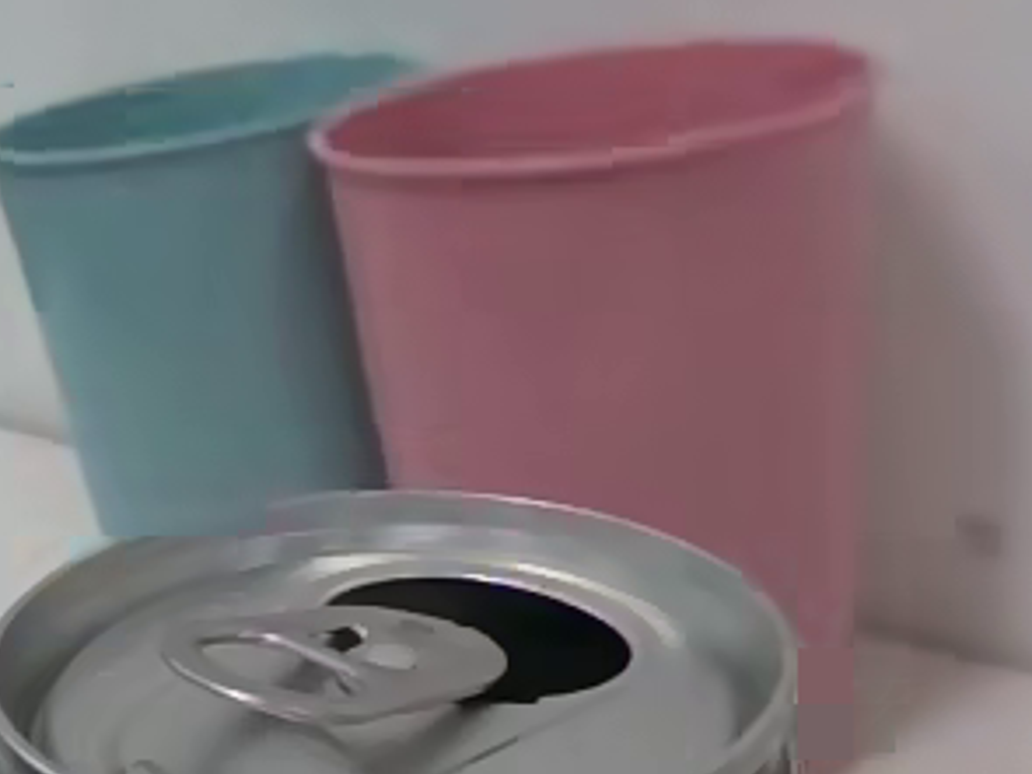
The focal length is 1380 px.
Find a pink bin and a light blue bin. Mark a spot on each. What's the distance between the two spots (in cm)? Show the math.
Pink bin: pixel (683, 292), depth ≈ 35.1 cm
Light blue bin: pixel (187, 281), depth ≈ 45.4 cm
Gap across the image ≈ 14.4 cm
Depth gap = 45.4 - 35.1 = 10.3 cm
Straight-line distance = √(gap across the image² + depth gap²) = √(14.4² + 10.3²) = 17.7 cm
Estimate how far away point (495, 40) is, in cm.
51.8
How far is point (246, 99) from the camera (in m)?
0.574
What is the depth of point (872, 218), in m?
0.457
